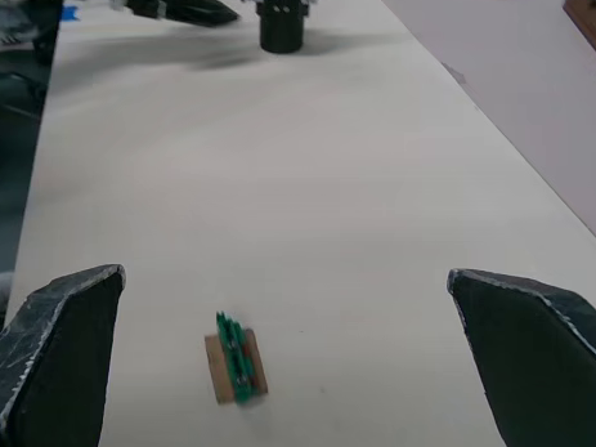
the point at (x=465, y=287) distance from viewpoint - 10.3 centimetres
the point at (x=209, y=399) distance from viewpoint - 24.7 centimetres
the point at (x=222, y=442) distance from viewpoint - 23.2 centimetres
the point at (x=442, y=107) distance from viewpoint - 46.0 centimetres
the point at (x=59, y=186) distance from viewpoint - 35.8 centimetres
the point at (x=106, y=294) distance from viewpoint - 9.3 centimetres
